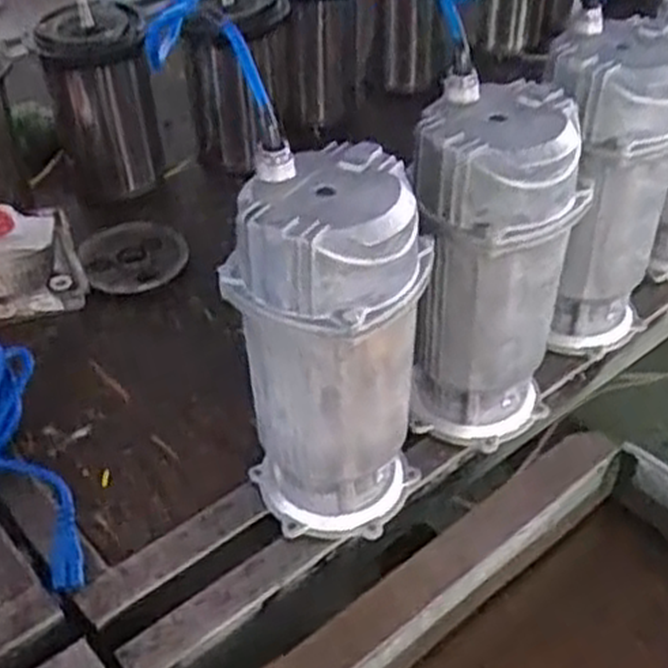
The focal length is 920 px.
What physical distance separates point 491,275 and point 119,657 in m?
0.401

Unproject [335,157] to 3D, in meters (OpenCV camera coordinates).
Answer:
(0.001, -0.121, 0.630)

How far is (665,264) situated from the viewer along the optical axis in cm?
99.1

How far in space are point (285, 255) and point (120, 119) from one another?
579 mm

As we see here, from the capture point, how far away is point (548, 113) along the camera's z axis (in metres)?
0.693

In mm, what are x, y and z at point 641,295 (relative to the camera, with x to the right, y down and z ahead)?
(327, -41, 978)

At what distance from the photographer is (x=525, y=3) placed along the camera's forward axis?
4.603 feet

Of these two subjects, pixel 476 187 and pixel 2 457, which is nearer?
pixel 476 187

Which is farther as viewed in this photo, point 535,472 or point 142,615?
point 535,472

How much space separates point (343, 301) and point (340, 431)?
0.419ft

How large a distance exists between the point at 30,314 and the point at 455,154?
0.527 meters

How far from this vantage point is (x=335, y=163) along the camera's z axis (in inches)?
24.55

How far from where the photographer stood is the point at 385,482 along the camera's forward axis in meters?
0.771

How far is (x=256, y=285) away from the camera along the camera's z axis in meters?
0.616

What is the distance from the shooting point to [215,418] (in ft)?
2.906

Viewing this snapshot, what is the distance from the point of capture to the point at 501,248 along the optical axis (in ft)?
2.198

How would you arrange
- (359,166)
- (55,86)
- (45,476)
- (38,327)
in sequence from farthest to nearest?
(55,86)
(38,327)
(45,476)
(359,166)

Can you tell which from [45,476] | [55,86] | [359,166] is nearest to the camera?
[359,166]

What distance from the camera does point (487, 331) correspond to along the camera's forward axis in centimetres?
73.7

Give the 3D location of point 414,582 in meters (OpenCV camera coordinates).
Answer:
(0.063, 0.196, 0.721)

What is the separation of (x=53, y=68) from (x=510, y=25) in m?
0.708

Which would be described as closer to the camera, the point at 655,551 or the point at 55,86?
the point at 655,551

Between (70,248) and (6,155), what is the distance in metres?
0.179
